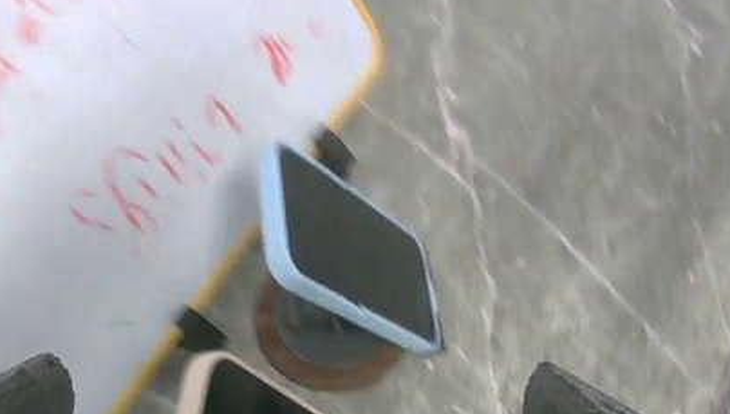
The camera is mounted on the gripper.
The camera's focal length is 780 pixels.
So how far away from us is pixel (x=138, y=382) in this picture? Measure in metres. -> Measured from the camera, pixel (x=138, y=382) is 0.417 metres away.
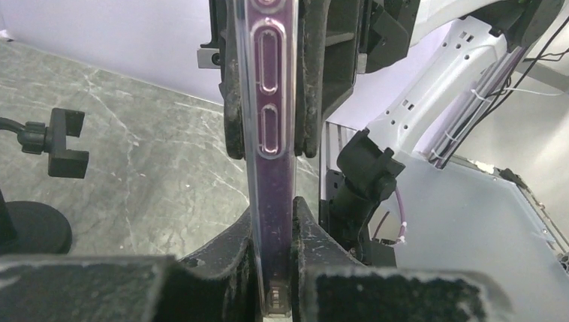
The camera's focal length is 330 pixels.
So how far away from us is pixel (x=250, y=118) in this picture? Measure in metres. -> Measured from the camera, pixel (x=250, y=118) is 0.069 metres away.
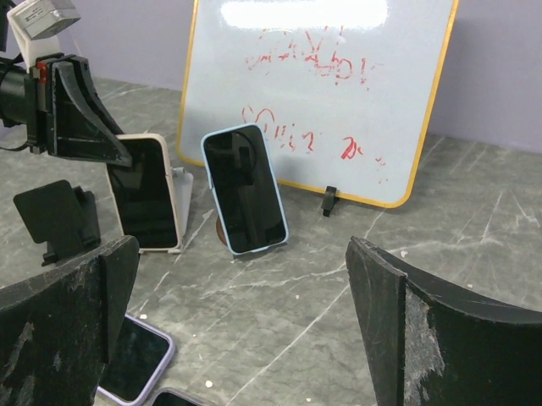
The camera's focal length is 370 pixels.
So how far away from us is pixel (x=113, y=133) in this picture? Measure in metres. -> Measured from the camera, pixel (x=113, y=133) is 0.411 metres away.
